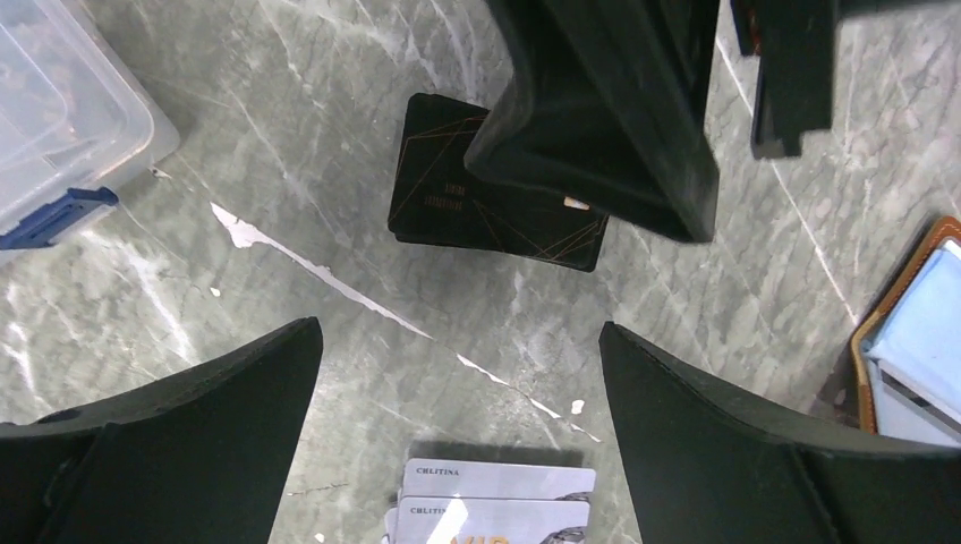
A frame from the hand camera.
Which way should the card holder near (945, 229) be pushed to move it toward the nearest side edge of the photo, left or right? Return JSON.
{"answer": "right"}

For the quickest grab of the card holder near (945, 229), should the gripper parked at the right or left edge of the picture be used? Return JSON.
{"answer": "right"}

